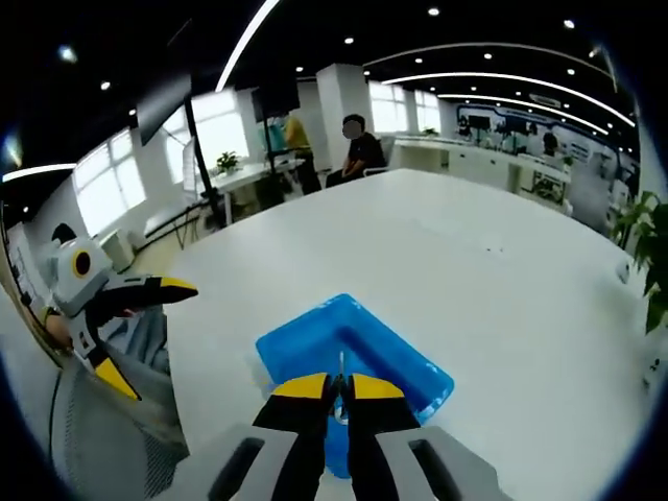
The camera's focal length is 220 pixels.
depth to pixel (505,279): 30.8 centimetres
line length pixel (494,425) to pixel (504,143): 529.6 centimetres
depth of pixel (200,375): 23.6 centimetres
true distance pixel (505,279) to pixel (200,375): 50.8 centimetres
